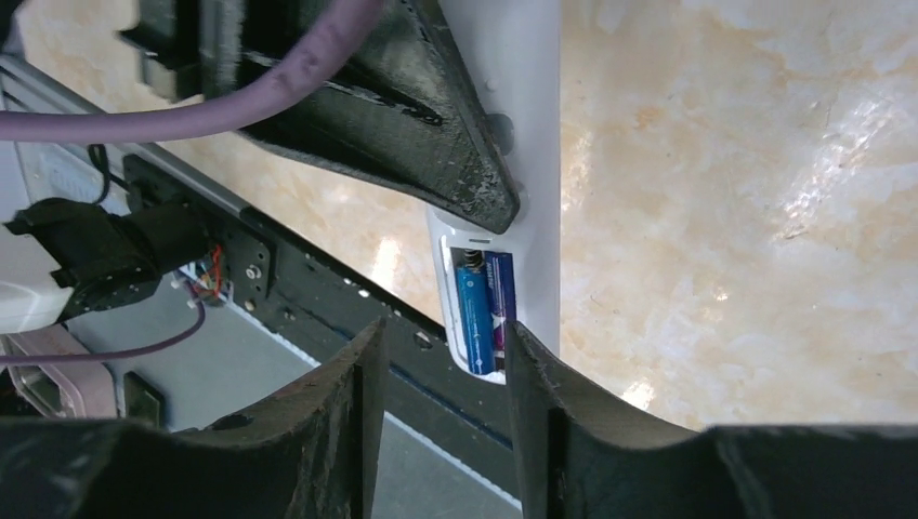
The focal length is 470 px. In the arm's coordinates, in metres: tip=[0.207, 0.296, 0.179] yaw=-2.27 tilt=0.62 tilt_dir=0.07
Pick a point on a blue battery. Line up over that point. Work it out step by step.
Blue battery: at (470, 276)
Where the gripper would land: (469, 303)
Error right in the image: about 0.001 m
Error up in the image: about 0.011 m
Image right, in the arm's axes = (cos(yaw), sin(yaw)) = (cos(-2.27), sin(-2.27)) = (-0.644, -0.765)
Image up, in the arm's axes = (-sin(yaw), cos(yaw)) = (0.765, -0.644)
Move = error right * image right + error up * image up = 0.001 * (-0.644, -0.765) + 0.011 * (0.765, -0.644) = (0.008, -0.008) m
Goal = tip + move = (0.207, 0.296) + (0.008, -0.008) = (0.215, 0.288) m
Distance to move = sqrt(0.008^2 + (-0.008)^2) = 0.011 m
Lined up before the move (within 0.02 m)? 0.011 < 0.02, so yes
